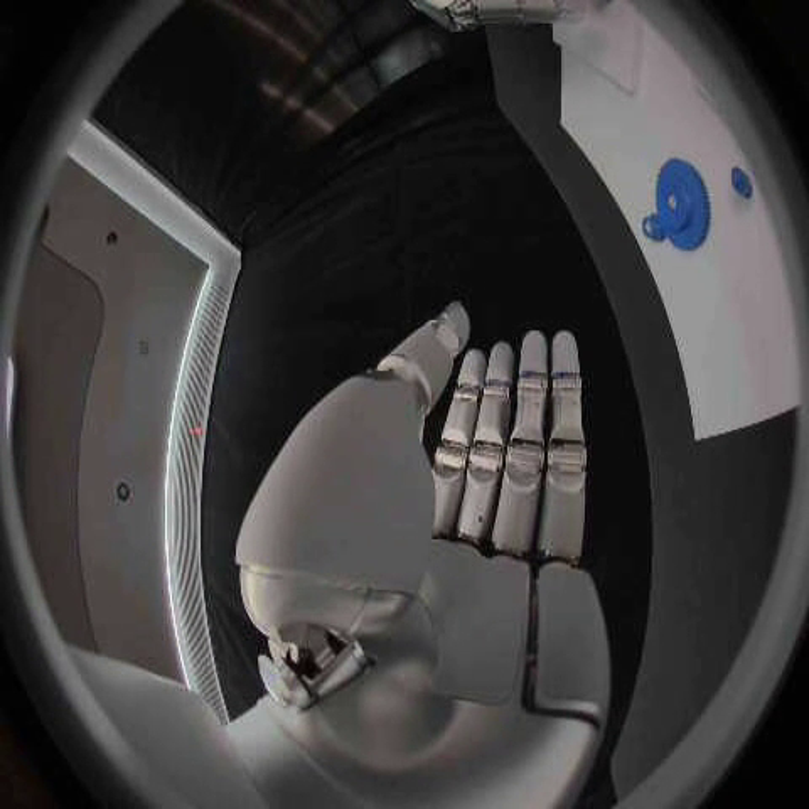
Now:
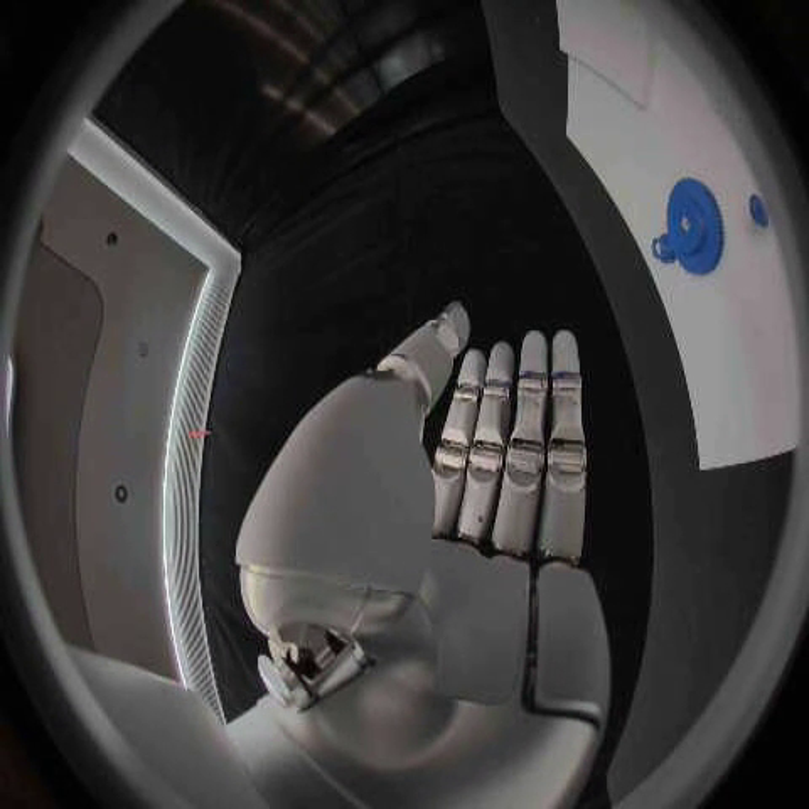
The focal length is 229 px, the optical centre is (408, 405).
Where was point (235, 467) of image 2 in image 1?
[236, 465]
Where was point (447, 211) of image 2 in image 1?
[446, 207]
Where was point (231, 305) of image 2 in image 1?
[231, 304]
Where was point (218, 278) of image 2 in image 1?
[218, 276]
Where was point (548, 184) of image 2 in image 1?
[547, 180]
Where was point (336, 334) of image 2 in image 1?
[336, 330]
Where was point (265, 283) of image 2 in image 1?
[265, 281]
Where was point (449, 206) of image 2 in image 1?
[448, 202]
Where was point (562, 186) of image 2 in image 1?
[559, 180]
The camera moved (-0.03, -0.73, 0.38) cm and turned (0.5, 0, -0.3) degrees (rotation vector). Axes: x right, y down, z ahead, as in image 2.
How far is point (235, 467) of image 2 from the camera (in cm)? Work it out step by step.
In image 1: (236, 465)
Lens distortion: too large to triangulate
Depth ≈ 97.9 cm
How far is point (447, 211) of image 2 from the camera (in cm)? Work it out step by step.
In image 1: (446, 207)
Lens distortion: too large to triangulate
Depth ≈ 71.7 cm
